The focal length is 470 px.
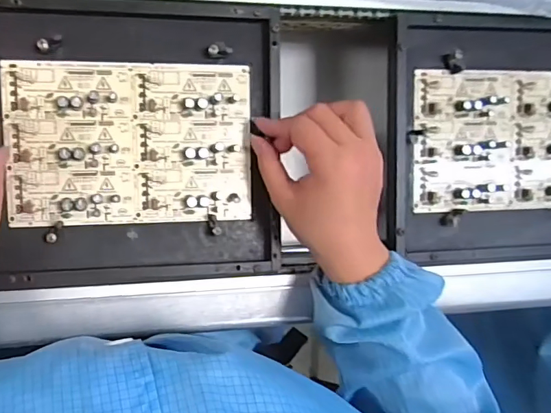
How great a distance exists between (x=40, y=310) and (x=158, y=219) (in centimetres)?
12.5

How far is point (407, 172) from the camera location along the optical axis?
472 millimetres

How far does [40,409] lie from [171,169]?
22.6 cm

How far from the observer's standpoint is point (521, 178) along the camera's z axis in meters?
0.532

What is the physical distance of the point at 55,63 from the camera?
363 mm

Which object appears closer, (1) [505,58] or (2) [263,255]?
(2) [263,255]

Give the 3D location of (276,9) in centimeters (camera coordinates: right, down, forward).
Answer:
(-0.3, -17.1, 42.6)

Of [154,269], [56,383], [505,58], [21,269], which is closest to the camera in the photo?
[56,383]

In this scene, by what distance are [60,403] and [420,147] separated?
0.393 meters

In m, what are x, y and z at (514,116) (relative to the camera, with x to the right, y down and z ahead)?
(0.230, -0.088, 0.528)

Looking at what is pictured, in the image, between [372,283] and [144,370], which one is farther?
[372,283]

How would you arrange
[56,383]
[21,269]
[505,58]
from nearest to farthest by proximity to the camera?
[56,383] < [21,269] < [505,58]

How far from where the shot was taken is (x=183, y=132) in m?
0.404

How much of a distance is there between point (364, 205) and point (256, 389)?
0.184 m

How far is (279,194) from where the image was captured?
1.282ft

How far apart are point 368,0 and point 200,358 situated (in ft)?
1.211

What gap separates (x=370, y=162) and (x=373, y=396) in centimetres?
20.0

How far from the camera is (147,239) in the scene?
1.291ft

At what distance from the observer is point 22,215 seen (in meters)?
0.354

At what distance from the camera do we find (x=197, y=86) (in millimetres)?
404

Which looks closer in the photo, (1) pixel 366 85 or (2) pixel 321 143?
(2) pixel 321 143

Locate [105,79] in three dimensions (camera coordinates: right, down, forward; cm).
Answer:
(-14.4, -10.7, 37.7)

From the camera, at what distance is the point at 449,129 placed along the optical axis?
0.499 meters
